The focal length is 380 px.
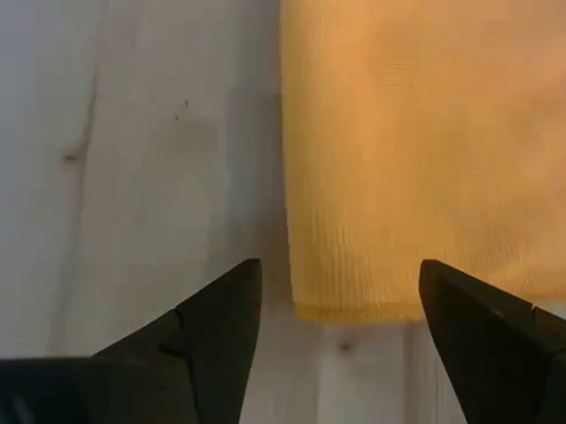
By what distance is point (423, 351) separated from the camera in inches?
5.59

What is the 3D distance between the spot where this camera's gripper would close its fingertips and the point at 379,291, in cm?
3.1

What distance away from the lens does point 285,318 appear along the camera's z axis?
0.140 metres

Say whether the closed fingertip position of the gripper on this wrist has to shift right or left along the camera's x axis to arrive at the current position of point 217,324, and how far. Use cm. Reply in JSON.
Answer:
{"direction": "left", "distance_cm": 3.2}

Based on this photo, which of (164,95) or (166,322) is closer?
(166,322)

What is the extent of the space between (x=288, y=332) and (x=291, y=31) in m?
0.109

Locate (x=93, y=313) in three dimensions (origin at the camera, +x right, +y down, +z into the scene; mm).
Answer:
(-64, 35, 137)

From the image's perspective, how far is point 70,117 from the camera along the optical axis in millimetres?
141

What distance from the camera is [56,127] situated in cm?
14.0

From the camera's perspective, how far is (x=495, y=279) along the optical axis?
0.459ft

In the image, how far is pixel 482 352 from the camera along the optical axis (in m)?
0.072

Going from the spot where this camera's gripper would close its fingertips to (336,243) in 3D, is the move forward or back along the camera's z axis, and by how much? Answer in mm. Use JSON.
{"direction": "forward", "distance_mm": 24}

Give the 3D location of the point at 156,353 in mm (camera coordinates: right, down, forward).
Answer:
(-19, 22, 61)

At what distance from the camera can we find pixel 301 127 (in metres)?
0.135

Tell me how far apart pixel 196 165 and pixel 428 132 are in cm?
8.9

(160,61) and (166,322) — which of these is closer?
(166,322)

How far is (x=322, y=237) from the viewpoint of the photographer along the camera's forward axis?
13.2cm

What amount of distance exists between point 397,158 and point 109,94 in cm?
10.7

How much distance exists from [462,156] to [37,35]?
162mm

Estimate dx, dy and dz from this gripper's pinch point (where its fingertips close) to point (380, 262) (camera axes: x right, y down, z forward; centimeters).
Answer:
(1.5, 0.0, 2.7)

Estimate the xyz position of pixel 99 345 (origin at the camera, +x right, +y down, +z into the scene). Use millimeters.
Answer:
(-62, 46, 136)

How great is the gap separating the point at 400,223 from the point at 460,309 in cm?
6.1

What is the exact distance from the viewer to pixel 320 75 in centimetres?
13.6

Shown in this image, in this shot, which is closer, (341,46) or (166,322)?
(166,322)

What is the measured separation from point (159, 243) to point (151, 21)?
81mm
